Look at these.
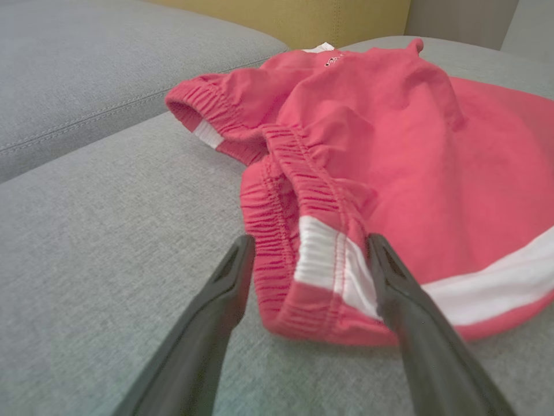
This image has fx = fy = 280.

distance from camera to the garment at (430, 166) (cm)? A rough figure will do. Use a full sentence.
From the lens, the garment at (430, 166) is about 14 cm away.
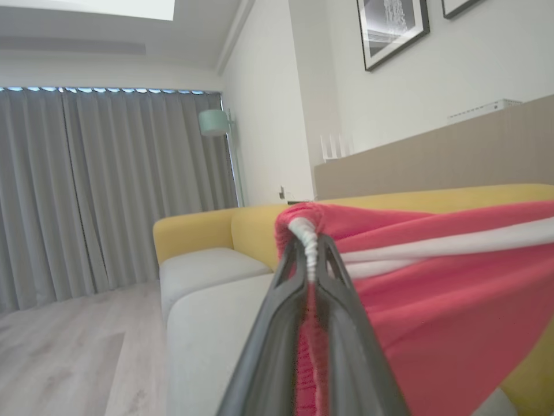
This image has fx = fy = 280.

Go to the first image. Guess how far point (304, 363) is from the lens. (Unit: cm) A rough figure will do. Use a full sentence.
Measured from the camera, point (304, 363) is 9 cm away.
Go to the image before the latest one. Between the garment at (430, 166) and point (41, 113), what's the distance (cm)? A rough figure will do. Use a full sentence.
The garment at (430, 166) and point (41, 113) sit about 44 cm from each other.
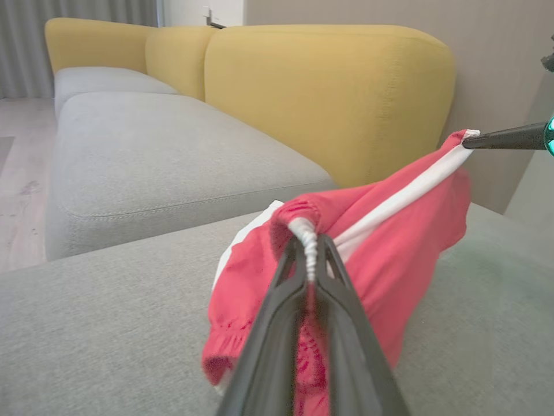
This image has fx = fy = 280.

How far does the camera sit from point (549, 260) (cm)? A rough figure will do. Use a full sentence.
The depth of point (549, 260) is 34 cm.
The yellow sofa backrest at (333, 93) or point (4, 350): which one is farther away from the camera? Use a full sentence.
Looking at the yellow sofa backrest at (333, 93) and point (4, 350), the one further back is the yellow sofa backrest at (333, 93).
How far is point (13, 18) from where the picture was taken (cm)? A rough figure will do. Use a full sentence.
Measured from the camera, point (13, 18) is 245 cm away.
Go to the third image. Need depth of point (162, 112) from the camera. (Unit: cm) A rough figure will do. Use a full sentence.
Point (162, 112) has a depth from the camera of 93 cm.
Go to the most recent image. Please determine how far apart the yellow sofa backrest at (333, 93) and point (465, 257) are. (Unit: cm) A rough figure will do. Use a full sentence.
The direct distance between the yellow sofa backrest at (333, 93) and point (465, 257) works out to 55 cm.
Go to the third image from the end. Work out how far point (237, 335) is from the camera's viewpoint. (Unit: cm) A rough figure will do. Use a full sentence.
Seen from the camera, point (237, 335) lies at a depth of 10 cm.
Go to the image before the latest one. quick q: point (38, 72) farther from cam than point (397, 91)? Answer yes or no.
yes
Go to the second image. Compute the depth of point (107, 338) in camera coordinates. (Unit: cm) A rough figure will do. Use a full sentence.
Point (107, 338) appears at a camera distance of 174 cm.
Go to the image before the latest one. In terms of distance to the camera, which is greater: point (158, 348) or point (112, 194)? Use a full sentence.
As for point (158, 348) and point (112, 194), the farther away is point (112, 194).
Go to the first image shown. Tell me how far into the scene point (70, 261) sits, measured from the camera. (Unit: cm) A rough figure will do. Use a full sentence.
Point (70, 261) sits 14 cm from the camera.
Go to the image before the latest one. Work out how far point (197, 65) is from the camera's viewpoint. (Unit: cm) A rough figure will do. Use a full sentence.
The distance between the lens and point (197, 65) is 331 cm.
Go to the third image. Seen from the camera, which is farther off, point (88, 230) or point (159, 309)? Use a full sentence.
Of point (88, 230) and point (159, 309), the one sitting further away is point (88, 230).
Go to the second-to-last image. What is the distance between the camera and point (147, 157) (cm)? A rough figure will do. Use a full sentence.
The camera's distance to point (147, 157) comes out to 315 cm.
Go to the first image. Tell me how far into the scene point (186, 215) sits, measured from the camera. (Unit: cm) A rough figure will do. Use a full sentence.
The estimated depth of point (186, 215) from the camera is 15 cm.
